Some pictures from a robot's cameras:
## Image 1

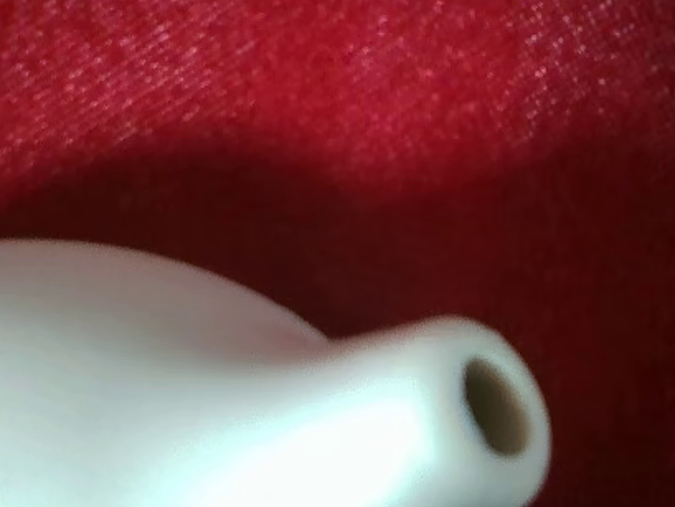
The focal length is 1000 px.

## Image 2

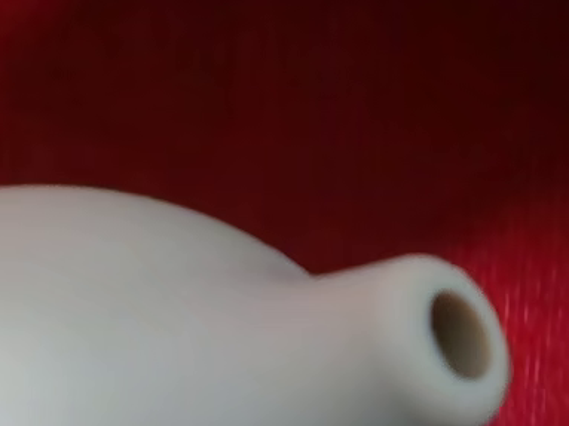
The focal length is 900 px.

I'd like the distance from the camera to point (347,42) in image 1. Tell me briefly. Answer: Somewhere near 11.4 cm.
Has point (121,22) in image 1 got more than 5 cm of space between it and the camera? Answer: yes
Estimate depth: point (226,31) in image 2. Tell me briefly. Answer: Roughly 15.3 cm.
